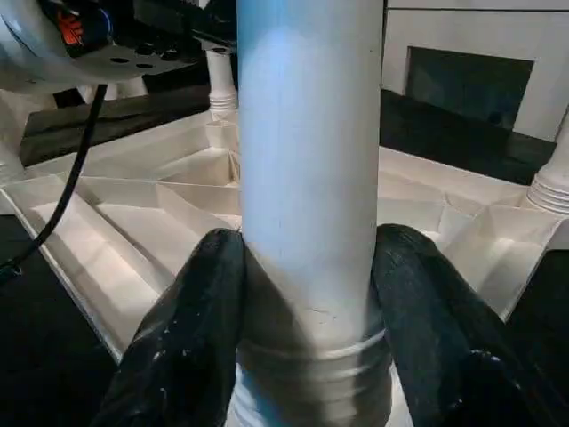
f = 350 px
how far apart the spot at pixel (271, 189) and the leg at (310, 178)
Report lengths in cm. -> 1.1cm
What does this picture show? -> A gripper with two dark fingers holds a white cylindrical post in front of an upturned, ribbed cream plastic piece with more posts at its corners.
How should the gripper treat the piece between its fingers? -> Grip firmly and keep it upright.
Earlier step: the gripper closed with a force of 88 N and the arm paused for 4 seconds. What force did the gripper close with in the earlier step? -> The gripper closed with a force of 88 N.
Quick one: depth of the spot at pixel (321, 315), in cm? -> 9.4cm
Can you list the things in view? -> Two dark gripper fingers, a white post, a ribbed cream plastic piece with more posts, a black cable, and part of a white and black device.
